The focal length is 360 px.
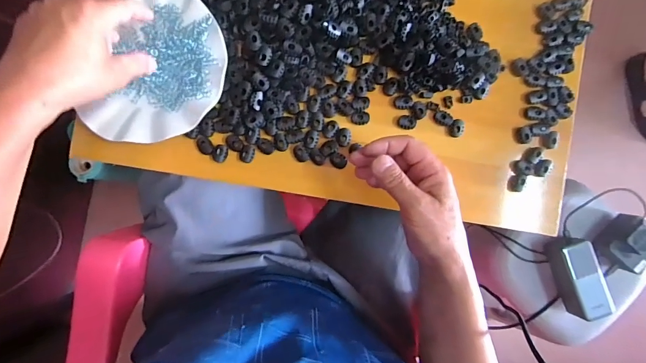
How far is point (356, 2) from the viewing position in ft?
1.39

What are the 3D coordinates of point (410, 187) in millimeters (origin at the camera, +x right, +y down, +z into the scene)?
(81, 5, 333)

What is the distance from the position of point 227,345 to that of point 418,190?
21.2 centimetres

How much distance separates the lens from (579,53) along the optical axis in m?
0.44

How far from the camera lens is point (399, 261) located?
0.50 m

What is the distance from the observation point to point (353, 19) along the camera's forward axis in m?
0.42

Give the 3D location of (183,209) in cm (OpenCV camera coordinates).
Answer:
(-18.2, 3.7, 47.1)

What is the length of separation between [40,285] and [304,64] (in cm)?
78.5

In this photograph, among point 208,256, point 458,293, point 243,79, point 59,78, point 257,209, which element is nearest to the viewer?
point 59,78

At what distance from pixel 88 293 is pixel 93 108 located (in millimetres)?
215

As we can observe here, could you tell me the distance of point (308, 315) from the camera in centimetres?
39.6

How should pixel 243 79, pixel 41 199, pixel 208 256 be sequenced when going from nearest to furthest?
pixel 243 79
pixel 208 256
pixel 41 199

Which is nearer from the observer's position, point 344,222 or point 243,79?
point 243,79

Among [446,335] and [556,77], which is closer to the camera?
[446,335]

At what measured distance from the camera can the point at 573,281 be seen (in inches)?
23.89

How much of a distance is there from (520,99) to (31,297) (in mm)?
992

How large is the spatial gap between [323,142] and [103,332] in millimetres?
344

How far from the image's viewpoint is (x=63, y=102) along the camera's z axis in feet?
0.97

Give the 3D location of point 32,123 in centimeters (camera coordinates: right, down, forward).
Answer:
(-22.9, -4.6, 28.4)

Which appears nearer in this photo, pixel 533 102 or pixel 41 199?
pixel 533 102

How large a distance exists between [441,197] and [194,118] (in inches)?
11.19

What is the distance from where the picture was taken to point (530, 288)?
0.66m

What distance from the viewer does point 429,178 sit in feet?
1.12
